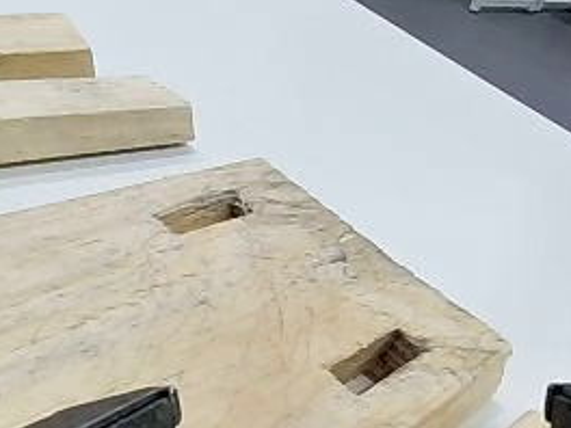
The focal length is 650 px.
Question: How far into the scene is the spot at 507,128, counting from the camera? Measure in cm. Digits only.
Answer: 45.5

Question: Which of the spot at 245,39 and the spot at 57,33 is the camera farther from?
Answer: spot at 245,39

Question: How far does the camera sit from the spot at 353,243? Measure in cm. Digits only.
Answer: 25.0

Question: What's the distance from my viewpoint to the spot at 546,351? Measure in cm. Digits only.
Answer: 26.3

